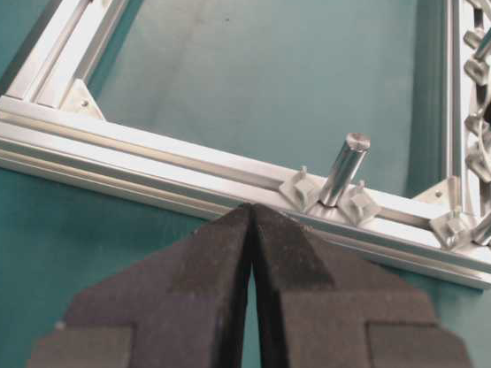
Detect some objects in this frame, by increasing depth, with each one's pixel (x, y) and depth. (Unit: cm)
1. silver metal rod: [356, 146]; 27.4 cm
2. white plastic clip: [453, 229]; 31.2 cm
3. white plastic clip: [300, 190]; 31.3 cm
4. white plastic clip: [356, 205]; 31.3 cm
5. white plastic clip: [472, 38]; 40.3 cm

